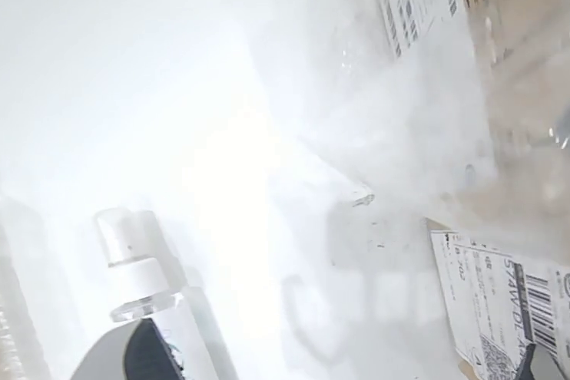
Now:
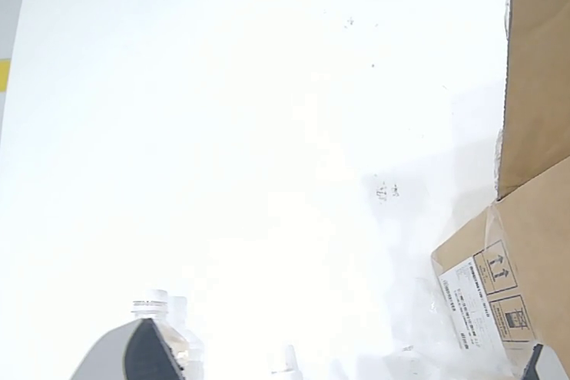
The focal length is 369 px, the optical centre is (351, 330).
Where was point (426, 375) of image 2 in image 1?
[401, 245]
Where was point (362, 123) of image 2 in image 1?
out of view
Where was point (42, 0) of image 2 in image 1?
out of view
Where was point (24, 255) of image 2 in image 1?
out of view
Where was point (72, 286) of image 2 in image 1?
out of view
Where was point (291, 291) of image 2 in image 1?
[128, 102]
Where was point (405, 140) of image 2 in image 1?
out of view
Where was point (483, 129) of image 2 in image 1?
out of view
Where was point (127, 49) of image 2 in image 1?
out of view
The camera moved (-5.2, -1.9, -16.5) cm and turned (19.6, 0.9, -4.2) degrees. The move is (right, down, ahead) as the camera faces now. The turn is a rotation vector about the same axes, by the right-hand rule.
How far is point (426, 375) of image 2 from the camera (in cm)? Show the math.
In image 1: (401, 245)
Lens distortion: small
Without the rotation = (401, 245) rotated by (-19.6, -0.9, 4.2) degrees = (396, 376)
Shift in x = 396 - 426 = -30 px
Pixels from centre = 396 - 351 = 45 px
Depth = (focal length × move right - pixels from centre × move ahead) / shift = (369 × (-5.2) - 45 × (-16.5)) / (-30) = (-1918.8 - (-742.5)) / (-30) = -1176.3 / (-30) = 39.2 cm
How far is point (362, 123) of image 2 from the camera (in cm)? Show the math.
In image 1: out of view, so can't triangulate
Depth ≈ 38.8 cm
